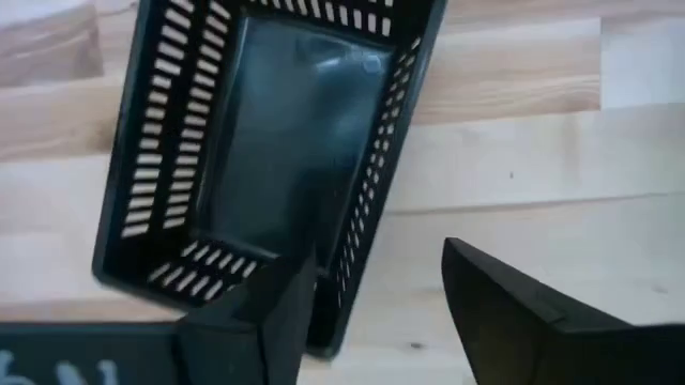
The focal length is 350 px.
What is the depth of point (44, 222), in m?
0.209
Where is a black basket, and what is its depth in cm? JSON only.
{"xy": [272, 89], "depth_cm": 18.0}
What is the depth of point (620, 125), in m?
0.166
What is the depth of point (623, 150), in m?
0.167
